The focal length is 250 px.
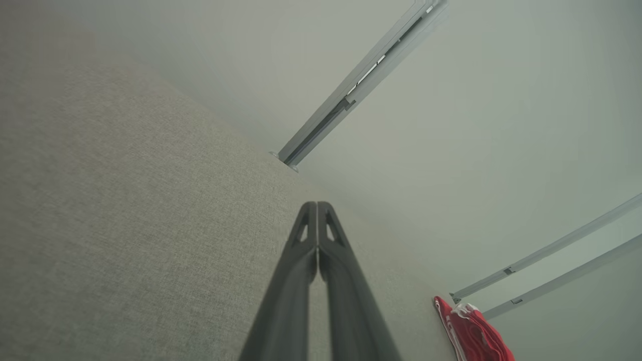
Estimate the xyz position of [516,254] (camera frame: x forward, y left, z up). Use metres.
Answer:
(1.016, -0.818, -0.278)

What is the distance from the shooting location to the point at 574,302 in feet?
2.639

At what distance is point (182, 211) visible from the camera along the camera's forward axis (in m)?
0.215

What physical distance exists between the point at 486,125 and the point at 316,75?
1.678 ft

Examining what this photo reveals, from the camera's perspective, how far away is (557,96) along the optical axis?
2.192 ft

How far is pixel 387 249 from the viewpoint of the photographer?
0.523m

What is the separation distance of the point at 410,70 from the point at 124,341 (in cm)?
71.8

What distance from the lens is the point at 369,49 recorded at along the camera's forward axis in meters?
0.594

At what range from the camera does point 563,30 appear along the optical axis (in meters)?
0.581

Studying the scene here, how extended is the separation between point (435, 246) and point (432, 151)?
16.91 inches

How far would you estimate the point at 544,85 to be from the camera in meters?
0.653

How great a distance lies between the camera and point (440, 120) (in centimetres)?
70.3

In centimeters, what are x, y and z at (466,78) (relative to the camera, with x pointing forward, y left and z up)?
(64.1, -37.9, 29.3)

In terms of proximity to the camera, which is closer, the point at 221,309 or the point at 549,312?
the point at 221,309

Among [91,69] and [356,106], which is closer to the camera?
[91,69]

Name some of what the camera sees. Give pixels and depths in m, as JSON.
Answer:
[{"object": "garment", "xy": [474, 333], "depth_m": 0.418}]

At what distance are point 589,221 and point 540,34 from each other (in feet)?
2.609

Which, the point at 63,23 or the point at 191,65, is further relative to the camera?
the point at 191,65
